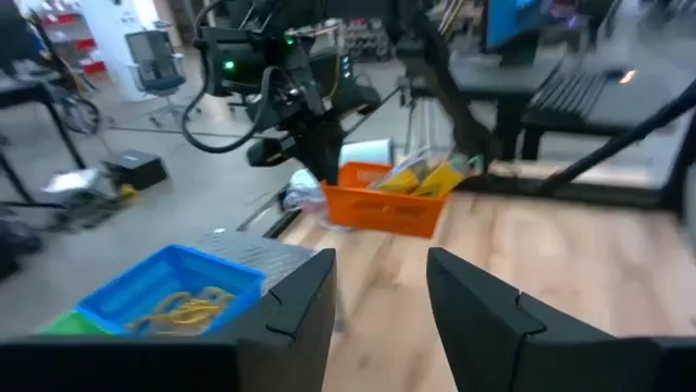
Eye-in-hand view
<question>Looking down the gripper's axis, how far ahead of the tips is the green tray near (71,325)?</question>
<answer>About 18.0 cm along the axis.</answer>
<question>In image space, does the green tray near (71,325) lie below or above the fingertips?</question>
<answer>In the 2D image, the green tray near (71,325) is below the fingertips.</answer>
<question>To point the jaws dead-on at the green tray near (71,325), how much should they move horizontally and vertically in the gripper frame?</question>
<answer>I'd say 28.4 cm to the left and 17.6 cm down.</answer>
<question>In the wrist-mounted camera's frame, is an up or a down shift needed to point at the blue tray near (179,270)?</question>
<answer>Go down.</answer>
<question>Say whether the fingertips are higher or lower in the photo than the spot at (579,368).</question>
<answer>In the photo, the fingertips appear higher than the spot at (579,368).</answer>
